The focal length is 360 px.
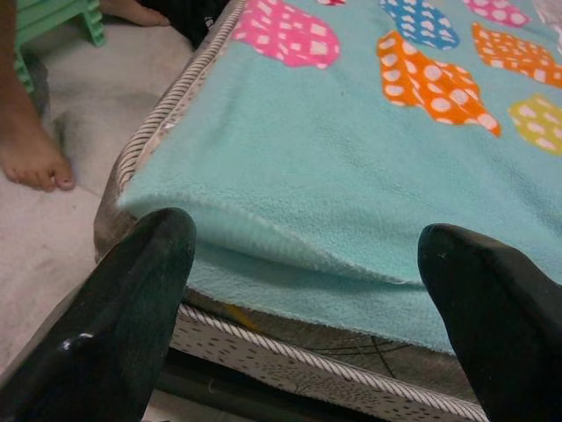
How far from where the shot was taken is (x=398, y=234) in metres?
0.241

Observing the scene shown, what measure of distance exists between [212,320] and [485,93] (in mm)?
385

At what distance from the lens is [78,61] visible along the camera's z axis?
840 millimetres

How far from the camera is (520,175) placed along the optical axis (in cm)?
32.2

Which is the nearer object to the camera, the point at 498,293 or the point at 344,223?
the point at 498,293

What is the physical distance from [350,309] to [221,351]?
0.132 m

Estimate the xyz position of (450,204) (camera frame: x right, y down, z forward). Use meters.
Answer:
(0.127, -0.005, 0.272)

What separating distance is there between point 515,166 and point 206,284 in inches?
11.67

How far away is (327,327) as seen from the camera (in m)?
0.223

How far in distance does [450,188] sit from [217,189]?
184mm

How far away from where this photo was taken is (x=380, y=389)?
0.253m

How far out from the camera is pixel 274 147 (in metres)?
0.260

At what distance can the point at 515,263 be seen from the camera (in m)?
0.070

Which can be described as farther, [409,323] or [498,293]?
[409,323]

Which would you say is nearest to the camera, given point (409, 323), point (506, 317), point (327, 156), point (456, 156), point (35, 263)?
point (506, 317)

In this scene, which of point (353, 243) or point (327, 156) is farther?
point (327, 156)

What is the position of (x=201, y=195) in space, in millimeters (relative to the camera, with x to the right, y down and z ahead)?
(-51, -9, 218)

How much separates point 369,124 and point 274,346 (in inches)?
7.74

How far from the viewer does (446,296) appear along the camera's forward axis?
88 millimetres

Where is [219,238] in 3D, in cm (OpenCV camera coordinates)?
(-3.9, 1.6, 20.7)

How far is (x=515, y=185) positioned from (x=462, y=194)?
0.065 meters

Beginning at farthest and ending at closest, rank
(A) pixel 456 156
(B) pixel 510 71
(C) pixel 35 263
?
(C) pixel 35 263
(B) pixel 510 71
(A) pixel 456 156

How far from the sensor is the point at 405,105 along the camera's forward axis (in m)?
0.340
